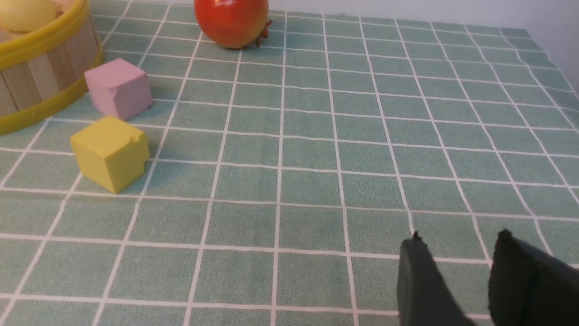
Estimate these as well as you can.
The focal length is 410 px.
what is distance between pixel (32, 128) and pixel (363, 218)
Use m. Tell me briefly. Roughly 0.270 metres.
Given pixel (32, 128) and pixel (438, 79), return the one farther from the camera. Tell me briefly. That would be pixel (438, 79).
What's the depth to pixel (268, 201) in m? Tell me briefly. About 0.295 metres.
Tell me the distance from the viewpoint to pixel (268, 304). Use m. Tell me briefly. I'd say 0.238 metres.
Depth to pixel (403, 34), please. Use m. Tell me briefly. Roughly 0.520 metres from the viewpoint.
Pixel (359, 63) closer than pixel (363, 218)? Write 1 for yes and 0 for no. 0
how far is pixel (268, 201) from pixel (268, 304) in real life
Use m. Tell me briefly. Roughly 0.080 metres.
